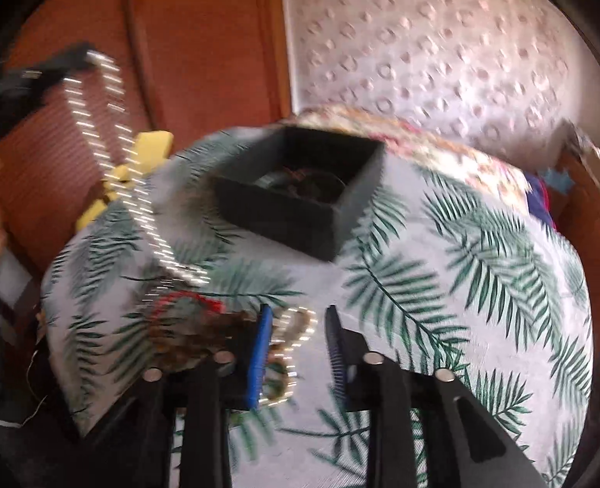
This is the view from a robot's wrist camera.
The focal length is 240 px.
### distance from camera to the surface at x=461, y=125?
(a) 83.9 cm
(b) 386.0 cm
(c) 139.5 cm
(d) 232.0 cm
c

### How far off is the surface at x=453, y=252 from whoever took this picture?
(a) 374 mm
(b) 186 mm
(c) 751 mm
b

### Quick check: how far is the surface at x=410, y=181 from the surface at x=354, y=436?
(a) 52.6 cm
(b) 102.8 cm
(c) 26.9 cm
c

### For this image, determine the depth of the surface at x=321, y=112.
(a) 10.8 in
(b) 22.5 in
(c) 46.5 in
c

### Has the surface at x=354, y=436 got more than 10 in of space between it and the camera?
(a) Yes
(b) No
b

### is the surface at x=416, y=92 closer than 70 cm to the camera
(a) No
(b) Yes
a

